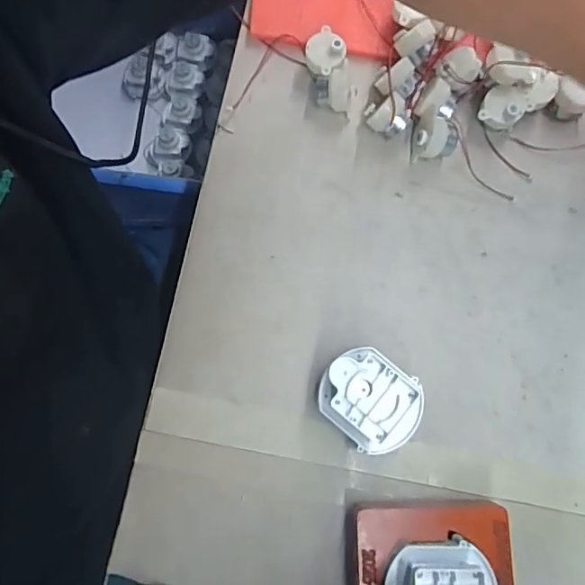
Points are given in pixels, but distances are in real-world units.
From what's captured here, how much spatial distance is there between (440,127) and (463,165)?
0.037m

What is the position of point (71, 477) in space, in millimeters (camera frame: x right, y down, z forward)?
(-142, 119, 328)

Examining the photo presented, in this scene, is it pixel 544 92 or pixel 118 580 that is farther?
pixel 544 92

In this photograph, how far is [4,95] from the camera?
0.709 ft

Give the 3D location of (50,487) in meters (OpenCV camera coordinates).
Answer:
(-0.150, 0.121, 0.316)

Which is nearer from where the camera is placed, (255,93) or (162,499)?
(162,499)

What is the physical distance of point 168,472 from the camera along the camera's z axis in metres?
0.360

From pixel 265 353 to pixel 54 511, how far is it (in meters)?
0.170

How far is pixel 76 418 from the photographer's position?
0.336 metres

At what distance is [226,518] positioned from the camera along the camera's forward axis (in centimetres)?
35.5

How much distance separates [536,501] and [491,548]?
0.059 m

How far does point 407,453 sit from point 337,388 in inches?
3.38

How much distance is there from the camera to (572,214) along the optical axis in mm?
404

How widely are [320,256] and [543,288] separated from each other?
0.173 m

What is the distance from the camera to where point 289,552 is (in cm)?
34.9

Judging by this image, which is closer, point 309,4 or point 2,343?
point 2,343

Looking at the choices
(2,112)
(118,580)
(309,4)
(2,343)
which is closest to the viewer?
(2,112)

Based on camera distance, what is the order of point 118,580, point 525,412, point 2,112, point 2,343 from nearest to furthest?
point 2,112, point 2,343, point 118,580, point 525,412

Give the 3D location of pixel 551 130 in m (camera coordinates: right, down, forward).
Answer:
(0.211, -0.132, 0.416)

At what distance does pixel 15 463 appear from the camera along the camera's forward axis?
0.968ft

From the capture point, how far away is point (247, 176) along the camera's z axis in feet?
1.316

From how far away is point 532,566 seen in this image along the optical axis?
0.344m

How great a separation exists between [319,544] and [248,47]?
387mm
